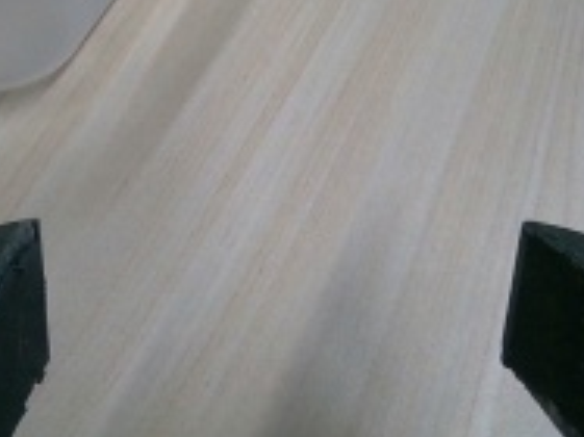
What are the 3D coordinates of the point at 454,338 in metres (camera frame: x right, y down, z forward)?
(0.034, 0.025, 0.148)

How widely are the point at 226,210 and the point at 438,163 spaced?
53 mm

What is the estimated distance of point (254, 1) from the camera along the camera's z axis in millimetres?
181

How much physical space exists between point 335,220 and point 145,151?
47 mm

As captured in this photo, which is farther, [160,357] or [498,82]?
[498,82]

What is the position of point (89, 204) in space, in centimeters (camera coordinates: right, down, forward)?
(-4.5, -0.3, 14.7)

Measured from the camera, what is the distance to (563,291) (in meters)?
0.089

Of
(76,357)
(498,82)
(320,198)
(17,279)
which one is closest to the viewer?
(17,279)

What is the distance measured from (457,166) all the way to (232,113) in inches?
2.18

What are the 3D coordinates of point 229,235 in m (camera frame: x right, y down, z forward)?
(-0.014, 0.004, 0.150)

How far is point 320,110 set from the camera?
0.168 m

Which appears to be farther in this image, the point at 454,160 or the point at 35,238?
the point at 454,160

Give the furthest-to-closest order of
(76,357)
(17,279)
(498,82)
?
(498,82) → (76,357) → (17,279)

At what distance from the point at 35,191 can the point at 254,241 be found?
50 mm

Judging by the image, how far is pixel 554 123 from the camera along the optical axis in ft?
0.584

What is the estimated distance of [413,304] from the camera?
150 mm

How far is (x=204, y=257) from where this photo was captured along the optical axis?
0.146 meters

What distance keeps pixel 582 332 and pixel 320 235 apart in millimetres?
74

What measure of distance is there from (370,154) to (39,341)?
9.5 cm

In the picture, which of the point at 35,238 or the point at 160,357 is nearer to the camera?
the point at 35,238

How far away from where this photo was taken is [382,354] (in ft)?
0.472

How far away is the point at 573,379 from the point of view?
88mm

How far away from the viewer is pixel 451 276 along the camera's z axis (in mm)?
154
